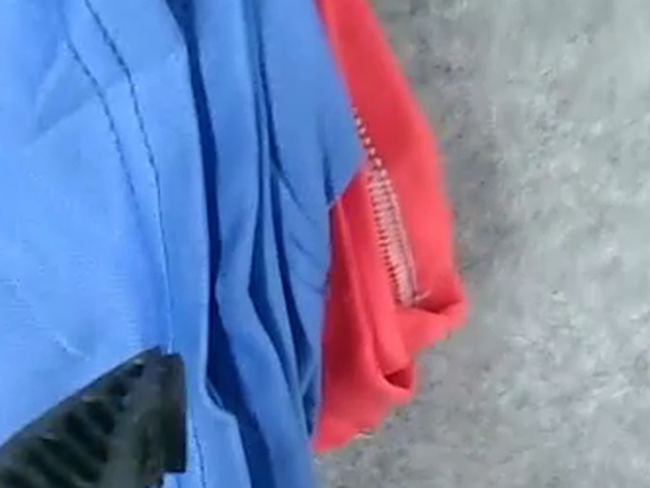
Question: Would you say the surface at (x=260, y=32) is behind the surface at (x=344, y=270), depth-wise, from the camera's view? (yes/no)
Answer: No.

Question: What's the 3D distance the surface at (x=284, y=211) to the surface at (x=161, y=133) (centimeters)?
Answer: 2.6

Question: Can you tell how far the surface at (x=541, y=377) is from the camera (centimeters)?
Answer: 25.5

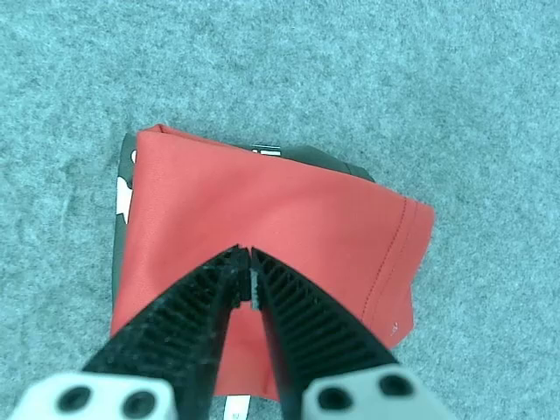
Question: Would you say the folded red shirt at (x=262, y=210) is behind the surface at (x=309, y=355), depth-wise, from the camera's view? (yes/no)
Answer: Yes.

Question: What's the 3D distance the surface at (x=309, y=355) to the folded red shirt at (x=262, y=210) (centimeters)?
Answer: 13.9

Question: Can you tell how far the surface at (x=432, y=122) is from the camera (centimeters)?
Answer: 30.0

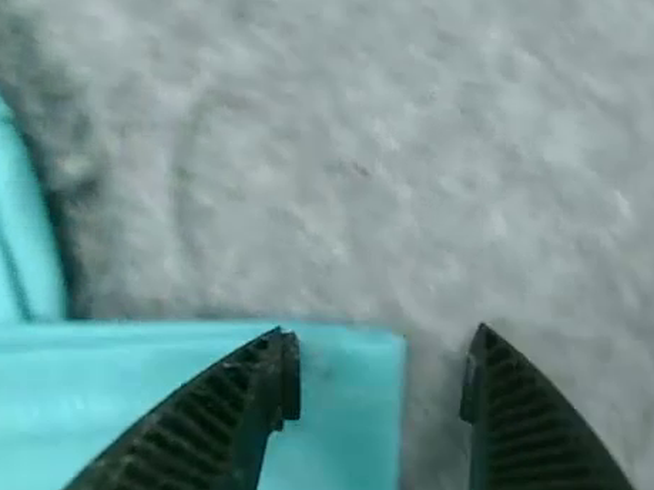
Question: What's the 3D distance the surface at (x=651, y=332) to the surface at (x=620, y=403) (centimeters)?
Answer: 1.7

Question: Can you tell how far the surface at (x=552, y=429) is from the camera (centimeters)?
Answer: 10.0

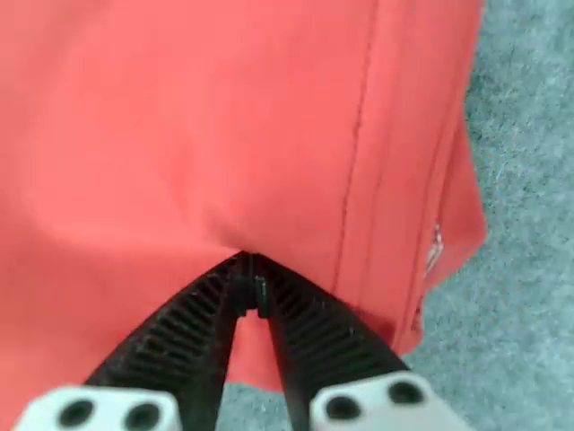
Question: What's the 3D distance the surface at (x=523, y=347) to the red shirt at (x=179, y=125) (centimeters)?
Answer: 18.1

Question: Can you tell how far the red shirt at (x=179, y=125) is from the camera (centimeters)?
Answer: 13.6

